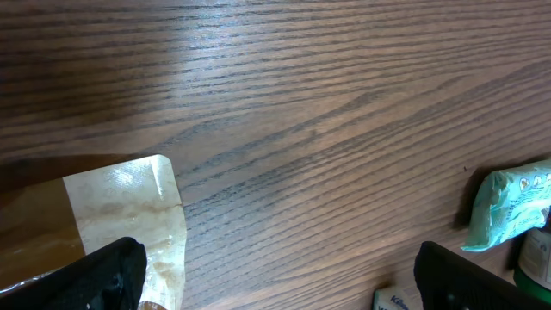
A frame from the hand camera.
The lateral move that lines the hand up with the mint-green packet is 19.4 cm right.
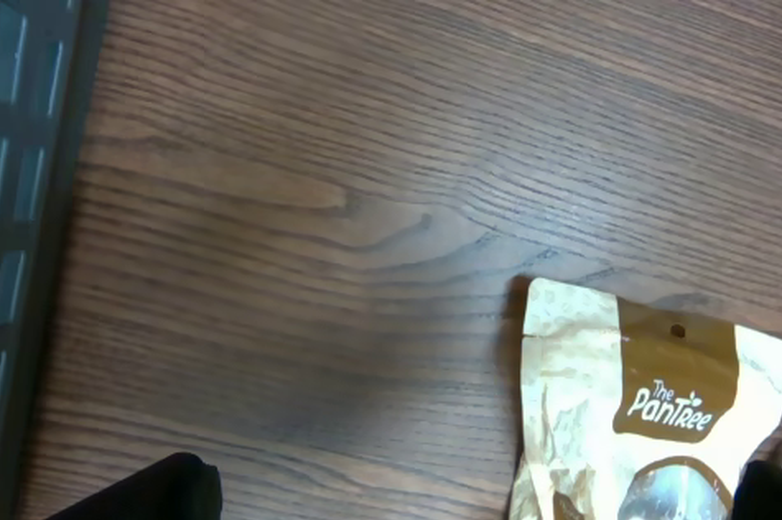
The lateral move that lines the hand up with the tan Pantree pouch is 8.2 cm right.
